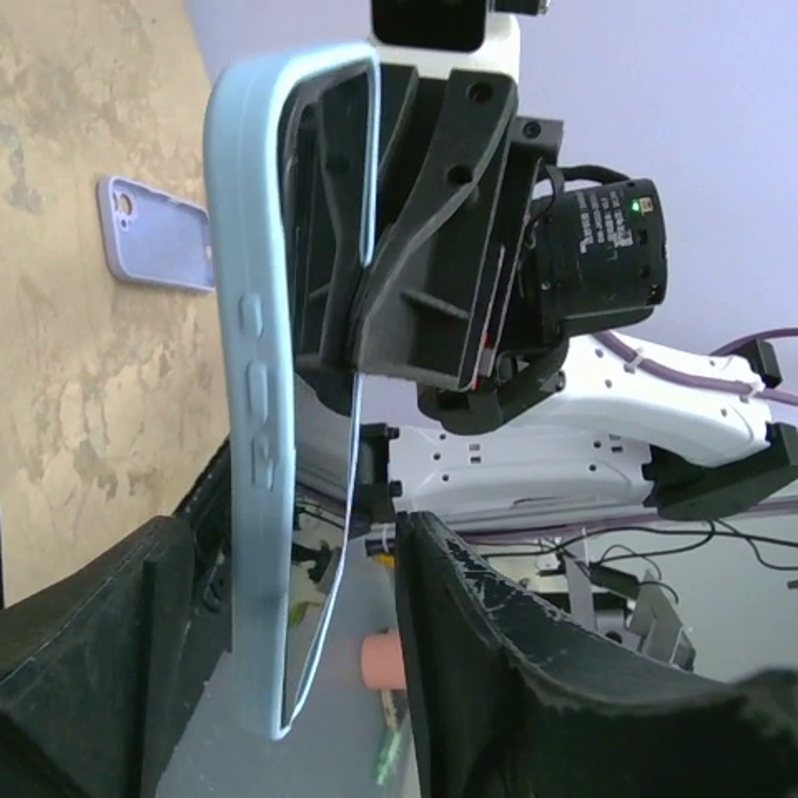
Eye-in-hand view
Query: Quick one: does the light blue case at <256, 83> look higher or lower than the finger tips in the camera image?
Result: Higher
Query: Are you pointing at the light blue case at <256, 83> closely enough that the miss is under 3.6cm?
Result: No
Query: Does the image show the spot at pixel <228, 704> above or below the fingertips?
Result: Below
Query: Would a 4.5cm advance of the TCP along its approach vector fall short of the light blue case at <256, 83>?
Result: No
